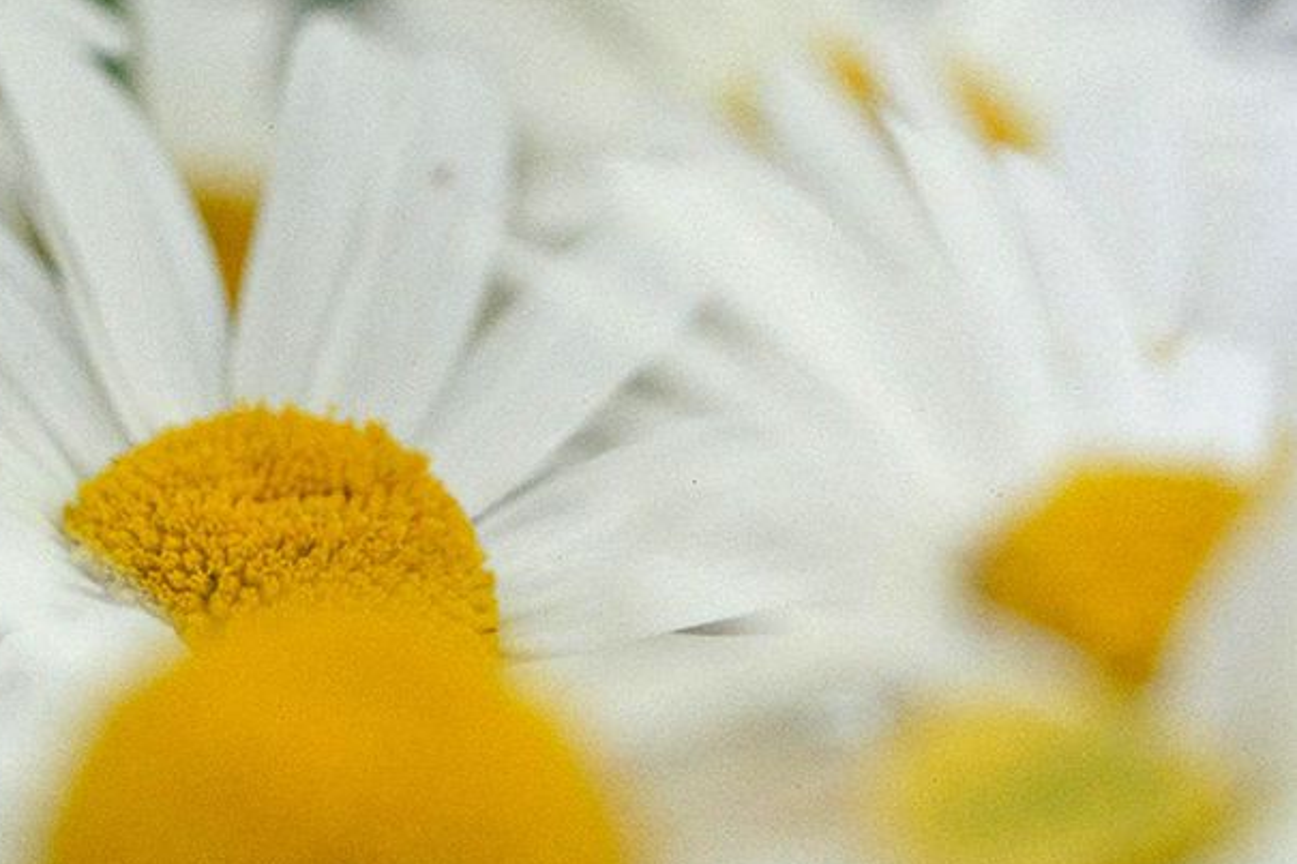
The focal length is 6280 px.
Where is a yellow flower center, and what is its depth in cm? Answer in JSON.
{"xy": [335, 828], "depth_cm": 22.6}
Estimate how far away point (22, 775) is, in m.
0.231
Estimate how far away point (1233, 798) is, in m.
0.227
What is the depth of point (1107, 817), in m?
0.223
